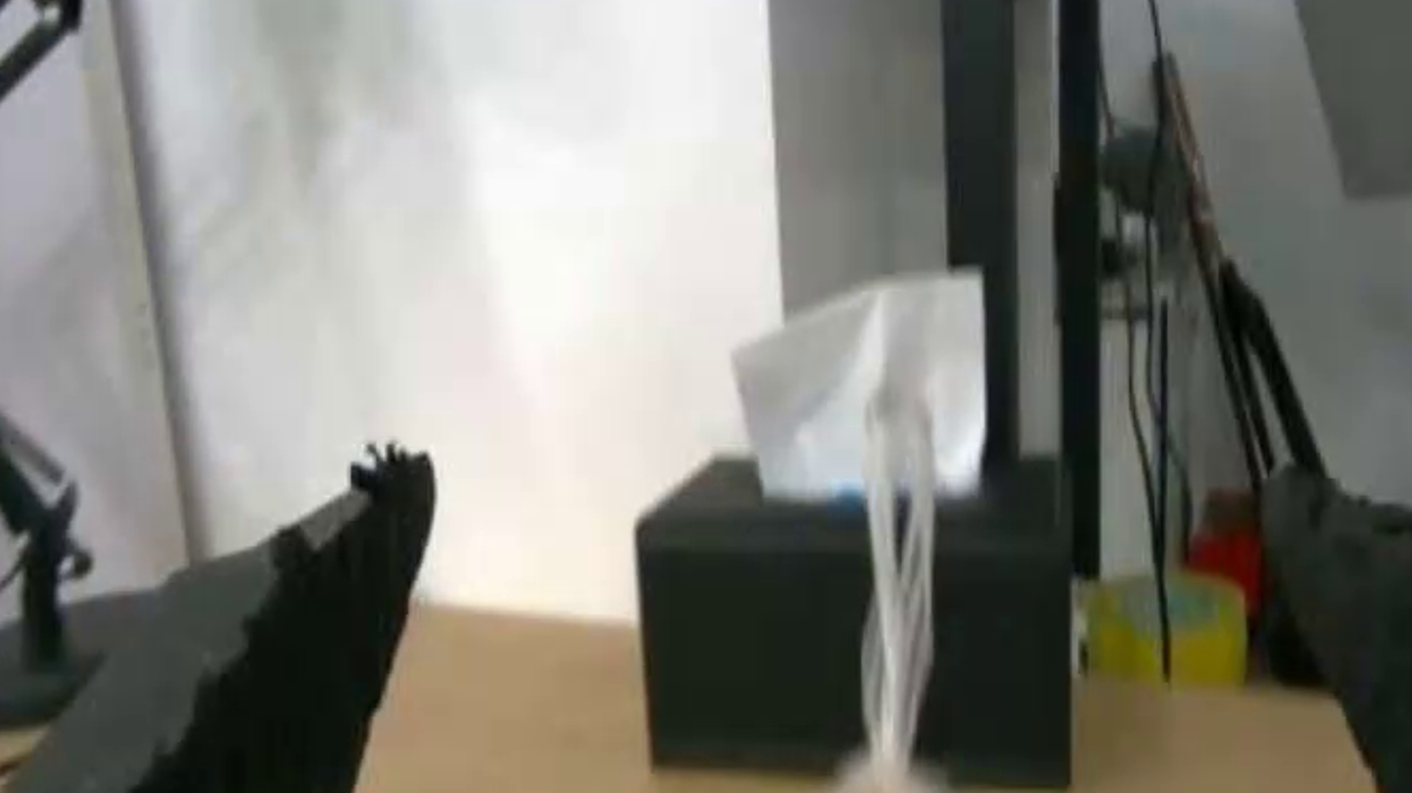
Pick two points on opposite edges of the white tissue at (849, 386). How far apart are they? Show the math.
Actual span ≈ 12.1 cm
Endpoints: (739, 390), (984, 382)
Span in the image = √((984 - 739)² + (390 - 382)²) = 245 px
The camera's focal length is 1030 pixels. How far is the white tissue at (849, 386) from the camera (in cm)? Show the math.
Distance = focal length · actual span / span in the image = 1030 · 12.1 / 245 = 50.9 cm
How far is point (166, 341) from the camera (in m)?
0.83
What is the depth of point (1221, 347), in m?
2.19
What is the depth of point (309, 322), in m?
0.77
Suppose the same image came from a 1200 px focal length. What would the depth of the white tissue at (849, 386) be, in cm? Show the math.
Distance = focal length · actual span / span in the image = 1200 · 12.1 / 245 = 59.3 cm
